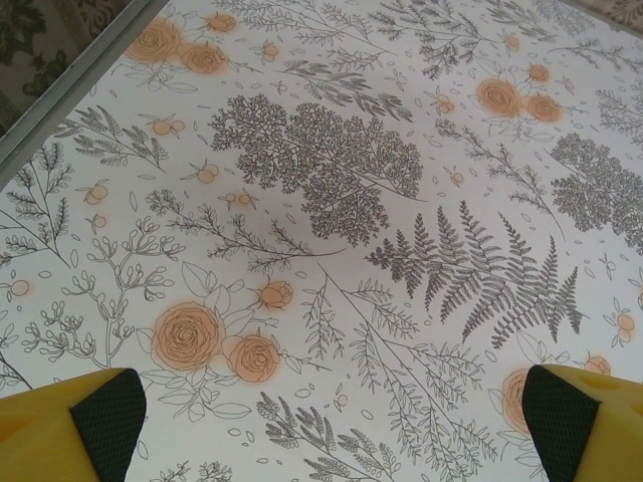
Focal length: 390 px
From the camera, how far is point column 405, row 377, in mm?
Close to 239 mm.
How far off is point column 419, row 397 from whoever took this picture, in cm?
I'd estimate 23.6 cm.
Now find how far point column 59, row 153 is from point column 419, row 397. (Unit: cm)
Just about 27.5 cm.
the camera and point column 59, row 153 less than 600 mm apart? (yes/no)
yes
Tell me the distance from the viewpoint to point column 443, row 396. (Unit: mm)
239 mm, roughly.
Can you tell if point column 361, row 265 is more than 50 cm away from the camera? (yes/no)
no
